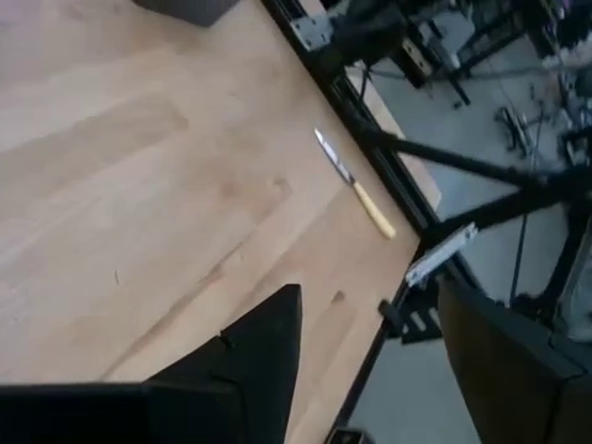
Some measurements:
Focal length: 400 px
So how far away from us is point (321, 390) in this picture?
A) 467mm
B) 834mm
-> A
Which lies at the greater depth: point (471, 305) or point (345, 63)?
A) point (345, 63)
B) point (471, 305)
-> A
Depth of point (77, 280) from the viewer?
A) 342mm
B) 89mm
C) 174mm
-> A
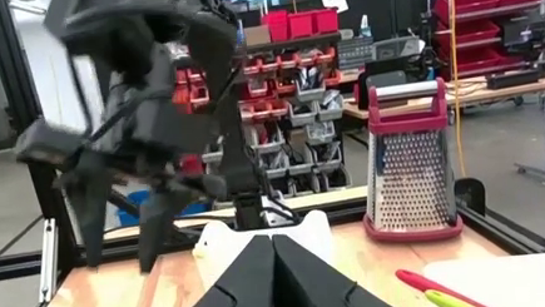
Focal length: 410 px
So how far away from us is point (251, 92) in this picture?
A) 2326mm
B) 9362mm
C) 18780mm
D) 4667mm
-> A
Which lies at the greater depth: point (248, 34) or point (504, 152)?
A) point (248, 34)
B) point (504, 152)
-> B
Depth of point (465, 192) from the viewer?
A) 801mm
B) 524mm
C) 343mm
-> A
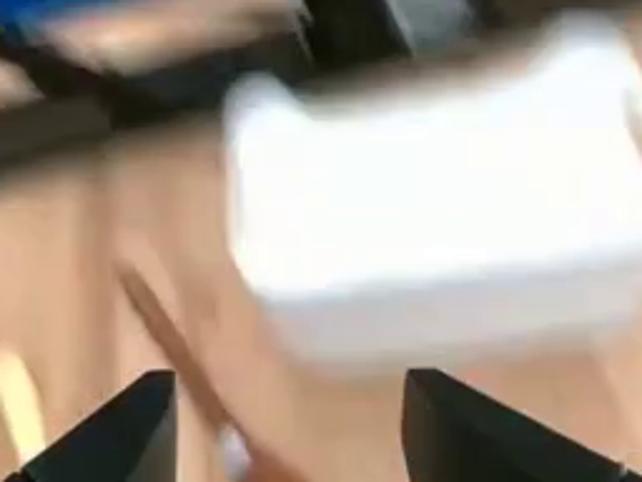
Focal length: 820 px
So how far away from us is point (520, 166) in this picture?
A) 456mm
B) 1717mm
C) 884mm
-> A
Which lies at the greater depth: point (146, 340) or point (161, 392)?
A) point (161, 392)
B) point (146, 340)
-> B
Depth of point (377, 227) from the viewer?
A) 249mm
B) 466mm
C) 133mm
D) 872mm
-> B
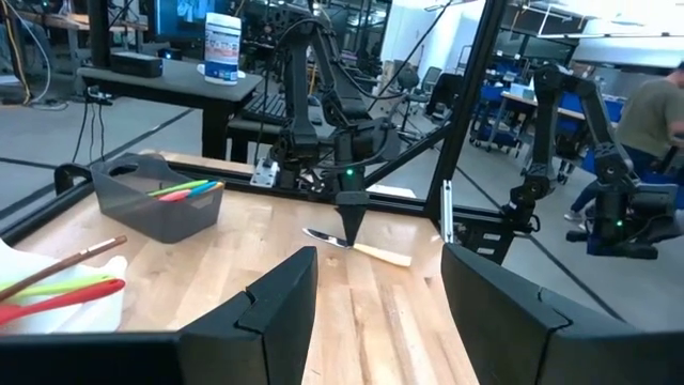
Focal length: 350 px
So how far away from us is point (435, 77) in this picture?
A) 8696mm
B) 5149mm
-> B
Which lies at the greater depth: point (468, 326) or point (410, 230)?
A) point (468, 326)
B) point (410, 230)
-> B
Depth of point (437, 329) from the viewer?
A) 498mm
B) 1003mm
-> A
